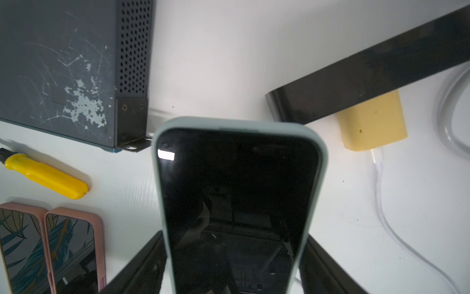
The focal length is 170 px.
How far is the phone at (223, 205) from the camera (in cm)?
8.3
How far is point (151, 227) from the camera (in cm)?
21.0
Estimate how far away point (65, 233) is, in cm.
21.4
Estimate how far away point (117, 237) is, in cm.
21.9
